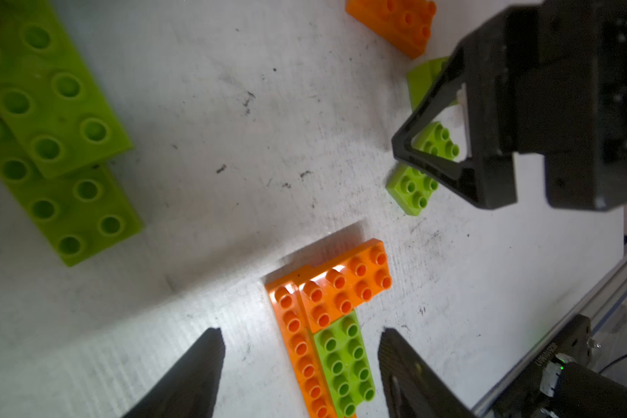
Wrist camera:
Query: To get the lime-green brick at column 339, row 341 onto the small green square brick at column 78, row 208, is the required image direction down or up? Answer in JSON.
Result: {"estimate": "up"}
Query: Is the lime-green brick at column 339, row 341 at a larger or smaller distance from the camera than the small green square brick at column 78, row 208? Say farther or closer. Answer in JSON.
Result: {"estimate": "farther"}
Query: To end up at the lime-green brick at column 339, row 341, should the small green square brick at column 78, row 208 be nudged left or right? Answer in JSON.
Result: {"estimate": "right"}
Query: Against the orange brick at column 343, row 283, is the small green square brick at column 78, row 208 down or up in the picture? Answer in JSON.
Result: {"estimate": "up"}
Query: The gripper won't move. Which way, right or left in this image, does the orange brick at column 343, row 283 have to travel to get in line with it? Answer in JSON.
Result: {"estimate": "left"}
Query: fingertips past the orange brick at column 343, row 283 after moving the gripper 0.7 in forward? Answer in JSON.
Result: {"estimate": false}
